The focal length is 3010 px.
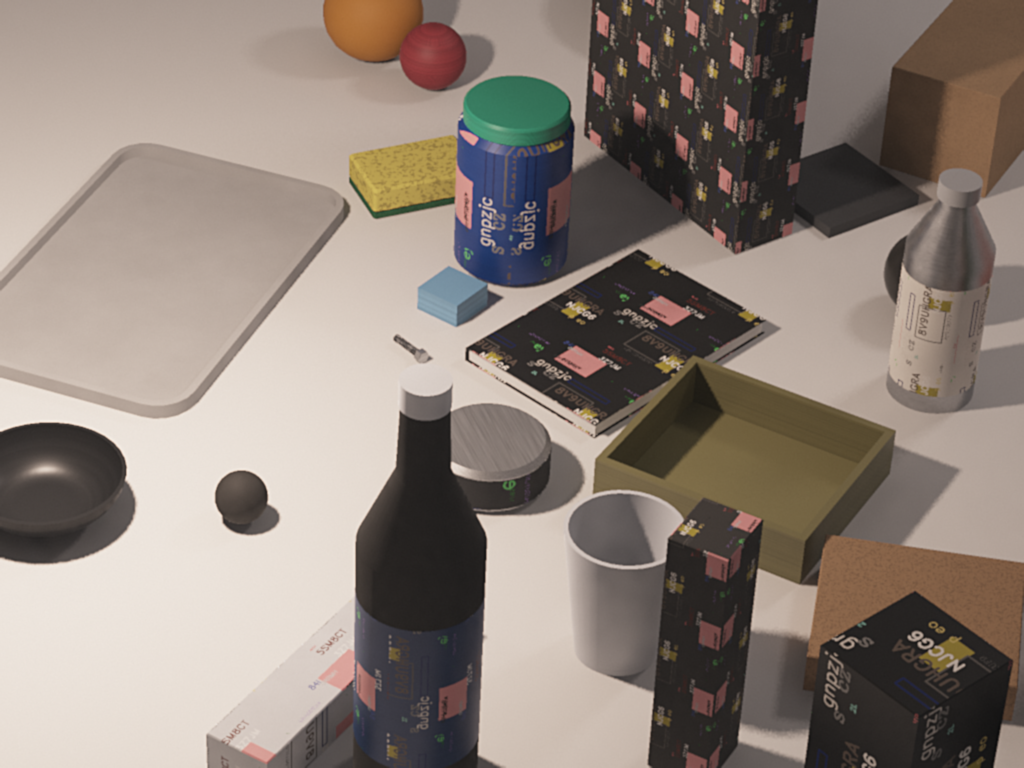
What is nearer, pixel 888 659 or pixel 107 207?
pixel 888 659

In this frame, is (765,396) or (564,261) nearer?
(765,396)

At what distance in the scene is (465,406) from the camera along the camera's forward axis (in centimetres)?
207.9

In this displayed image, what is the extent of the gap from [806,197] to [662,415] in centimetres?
33.0

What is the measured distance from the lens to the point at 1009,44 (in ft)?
7.861

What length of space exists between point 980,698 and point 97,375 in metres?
0.766

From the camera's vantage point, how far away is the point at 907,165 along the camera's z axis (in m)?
2.403

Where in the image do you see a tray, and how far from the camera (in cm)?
(752, 459), 209.6 cm

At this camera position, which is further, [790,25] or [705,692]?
[790,25]

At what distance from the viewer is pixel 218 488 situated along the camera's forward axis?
2007 millimetres

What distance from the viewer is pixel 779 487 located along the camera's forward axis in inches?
81.56

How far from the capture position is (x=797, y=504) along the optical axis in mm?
2057

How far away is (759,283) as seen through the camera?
2.275m

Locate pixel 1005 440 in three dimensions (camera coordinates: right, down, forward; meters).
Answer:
(0.350, 0.040, 2.130)

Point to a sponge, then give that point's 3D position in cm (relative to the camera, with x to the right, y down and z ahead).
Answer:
(405, 176), at (-8.2, -16.1, 232.6)

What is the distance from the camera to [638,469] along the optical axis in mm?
2082

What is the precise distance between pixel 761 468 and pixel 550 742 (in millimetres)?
316

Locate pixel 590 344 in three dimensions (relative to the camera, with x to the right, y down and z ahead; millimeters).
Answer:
(57, -29, 2182)

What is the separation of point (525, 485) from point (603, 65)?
47.3 cm
